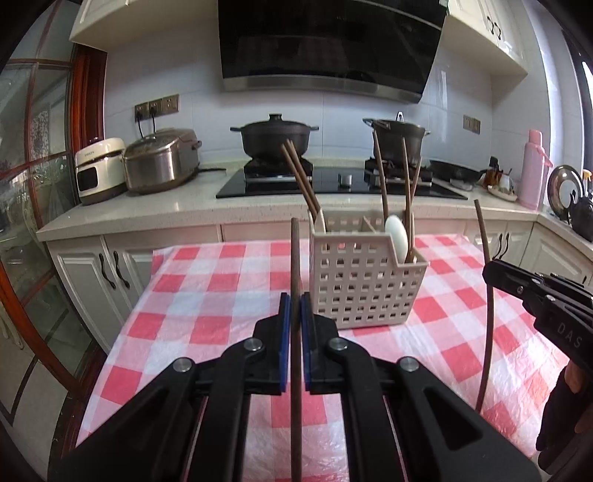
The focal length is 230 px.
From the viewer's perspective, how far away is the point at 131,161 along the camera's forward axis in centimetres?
57.6

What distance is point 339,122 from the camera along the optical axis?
3.147ft

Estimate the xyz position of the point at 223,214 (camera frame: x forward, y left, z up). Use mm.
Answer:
(488, 160, 65)

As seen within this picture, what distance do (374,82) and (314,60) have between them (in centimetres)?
28.2

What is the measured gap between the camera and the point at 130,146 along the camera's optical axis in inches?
23.51

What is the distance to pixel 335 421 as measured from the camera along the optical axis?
0.18 m

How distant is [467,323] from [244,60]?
41.01 inches

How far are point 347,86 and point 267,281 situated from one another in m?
0.89

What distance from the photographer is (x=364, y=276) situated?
25.2cm

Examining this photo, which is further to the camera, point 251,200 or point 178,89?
point 178,89

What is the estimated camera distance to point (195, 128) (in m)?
0.90

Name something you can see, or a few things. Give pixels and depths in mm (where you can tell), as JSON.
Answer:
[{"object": "upright brown chopstick", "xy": [295, 260]}, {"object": "white spoon", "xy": [397, 235]}, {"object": "pink flask", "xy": [534, 171]}, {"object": "kitchen counter", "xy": [178, 211], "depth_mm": 473}, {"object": "white perforated utensil basket", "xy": [361, 282], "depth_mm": 256}]

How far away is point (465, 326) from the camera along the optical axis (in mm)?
273

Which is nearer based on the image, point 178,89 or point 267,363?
point 267,363

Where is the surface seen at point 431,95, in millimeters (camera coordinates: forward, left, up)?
(896, -745, 818)

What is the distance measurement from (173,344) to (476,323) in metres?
0.47

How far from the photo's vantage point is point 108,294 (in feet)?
1.91
